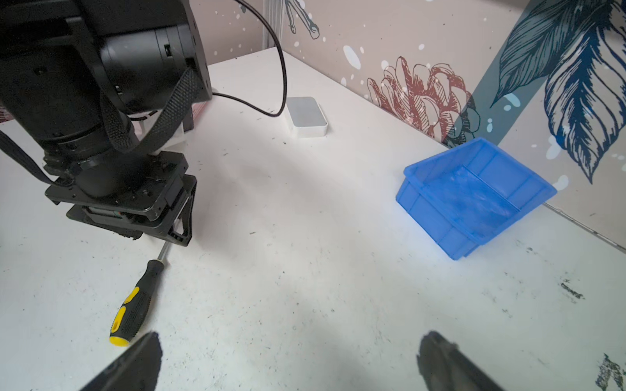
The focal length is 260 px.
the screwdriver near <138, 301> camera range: 25.3 cm
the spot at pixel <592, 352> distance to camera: 33.4 cm
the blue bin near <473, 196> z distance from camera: 46.8 cm
